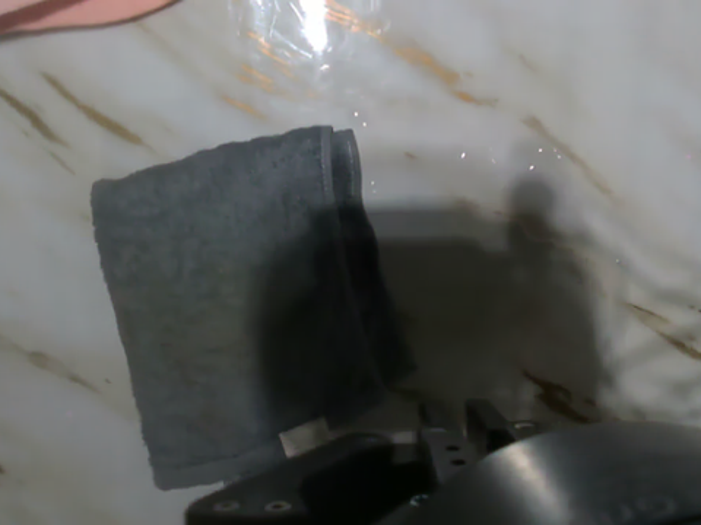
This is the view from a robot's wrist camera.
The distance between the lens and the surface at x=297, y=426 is 42.2 centimeters.
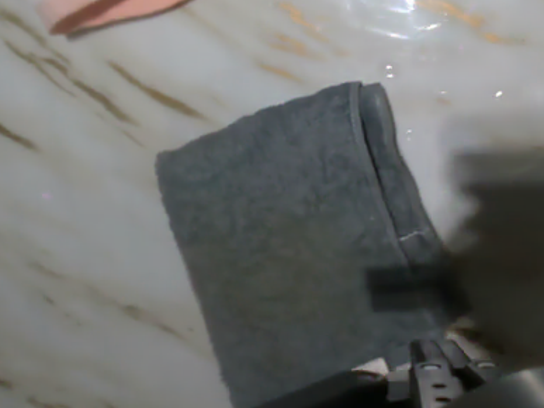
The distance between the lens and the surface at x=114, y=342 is 49.6 centimeters.
